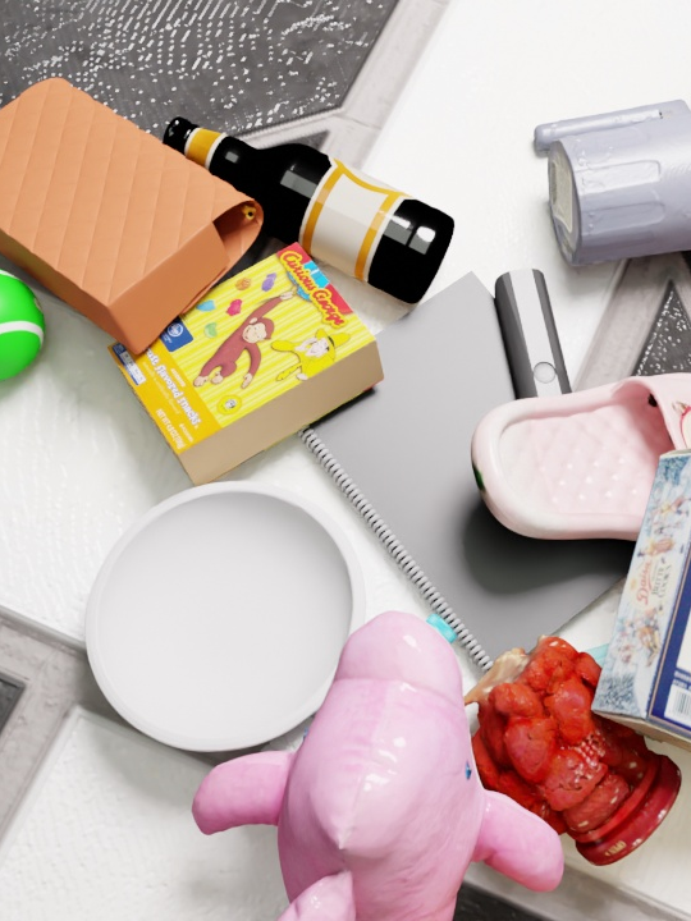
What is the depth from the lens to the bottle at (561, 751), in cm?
62.3
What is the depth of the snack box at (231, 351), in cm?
67.8
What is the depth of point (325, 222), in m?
0.684
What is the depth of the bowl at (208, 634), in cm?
64.2
